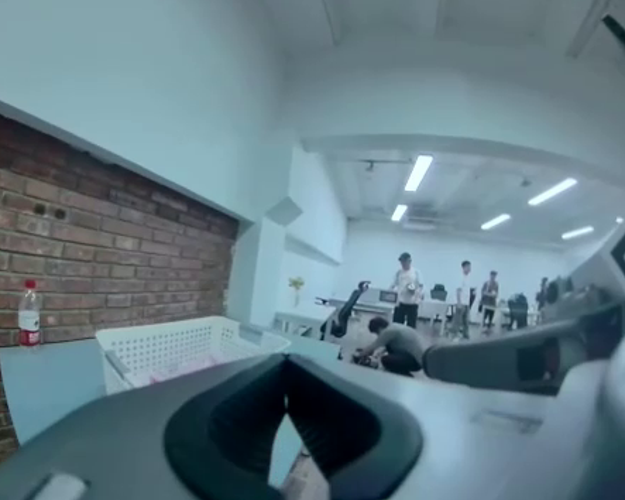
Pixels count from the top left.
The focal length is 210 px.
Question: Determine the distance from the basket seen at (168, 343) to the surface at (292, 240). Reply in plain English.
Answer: ~2.02 m

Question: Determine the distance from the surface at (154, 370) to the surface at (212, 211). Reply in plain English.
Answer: ~0.99 m

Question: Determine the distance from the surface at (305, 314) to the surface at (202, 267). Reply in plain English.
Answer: ~1.02 m

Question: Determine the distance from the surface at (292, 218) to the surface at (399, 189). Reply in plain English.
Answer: ~3.52 m

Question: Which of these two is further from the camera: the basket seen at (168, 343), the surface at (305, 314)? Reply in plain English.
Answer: The surface at (305, 314) is more distant.

